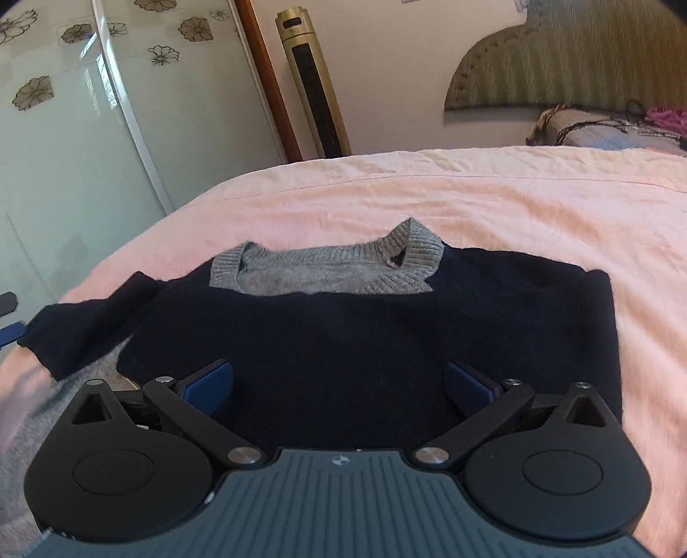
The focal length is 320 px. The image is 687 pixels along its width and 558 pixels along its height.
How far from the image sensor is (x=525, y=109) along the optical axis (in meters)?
0.917

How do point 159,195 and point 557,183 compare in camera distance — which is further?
point 159,195

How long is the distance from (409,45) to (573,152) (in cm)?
93.7

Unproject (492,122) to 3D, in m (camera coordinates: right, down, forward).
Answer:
(0.586, -0.640, 1.008)

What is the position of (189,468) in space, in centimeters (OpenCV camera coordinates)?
(-2.9, 3.5, 5.0)

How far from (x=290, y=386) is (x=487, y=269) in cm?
14.2

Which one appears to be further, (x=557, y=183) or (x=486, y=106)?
(x=486, y=106)

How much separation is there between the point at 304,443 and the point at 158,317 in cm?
17.9

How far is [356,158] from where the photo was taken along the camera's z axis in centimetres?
54.6

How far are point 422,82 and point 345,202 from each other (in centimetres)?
101.2

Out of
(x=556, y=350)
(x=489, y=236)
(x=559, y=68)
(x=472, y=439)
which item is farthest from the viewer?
(x=559, y=68)

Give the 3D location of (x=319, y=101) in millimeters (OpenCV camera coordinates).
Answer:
(-78, -694, 1039)

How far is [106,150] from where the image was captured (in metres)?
0.663

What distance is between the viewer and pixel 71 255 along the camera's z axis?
0.612 metres

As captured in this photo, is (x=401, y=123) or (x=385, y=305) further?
(x=401, y=123)

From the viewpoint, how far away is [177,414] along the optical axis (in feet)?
0.226

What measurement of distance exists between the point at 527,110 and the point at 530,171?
3.019ft

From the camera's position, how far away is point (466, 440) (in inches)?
2.43

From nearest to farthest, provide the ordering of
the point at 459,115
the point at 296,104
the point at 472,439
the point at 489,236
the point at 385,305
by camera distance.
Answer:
the point at 472,439
the point at 385,305
the point at 489,236
the point at 459,115
the point at 296,104

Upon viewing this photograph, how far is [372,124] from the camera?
4.019 ft

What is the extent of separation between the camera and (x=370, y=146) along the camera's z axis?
1.293 metres

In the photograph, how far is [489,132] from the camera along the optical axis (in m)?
1.040

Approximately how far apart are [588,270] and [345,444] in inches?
7.26
